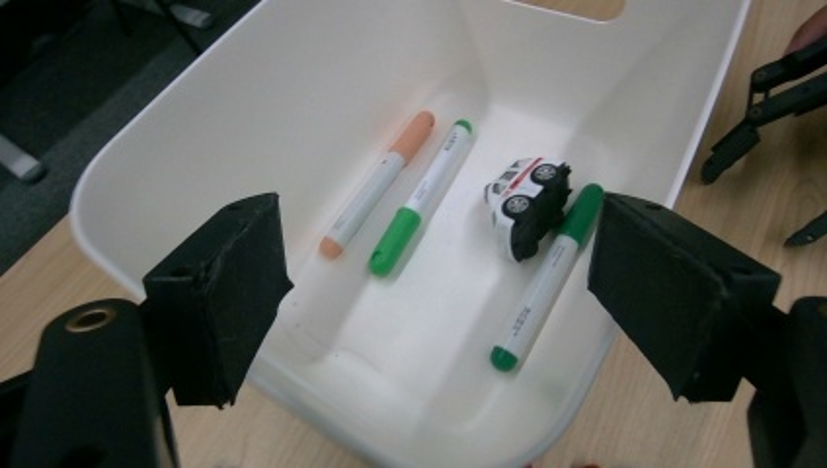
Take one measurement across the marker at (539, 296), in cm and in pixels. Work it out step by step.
Real size ≈ 12.9 cm
Endpoints: (499, 370), (600, 187)
Size in the image = √((600 - 499)² + (370 - 187)²) = 209 px
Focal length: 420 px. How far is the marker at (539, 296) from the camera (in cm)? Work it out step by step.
Distance = focal length × real size / size in the image = 420 × 12.9 / 209 = 25.9 cm
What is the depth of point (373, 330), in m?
0.259
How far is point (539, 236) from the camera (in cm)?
25.7
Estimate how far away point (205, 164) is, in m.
0.197
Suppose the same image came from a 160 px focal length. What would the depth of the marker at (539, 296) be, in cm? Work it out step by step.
Distance = focal length × real size / size in the image = 160 × 12.9 / 209 = 9.9 cm
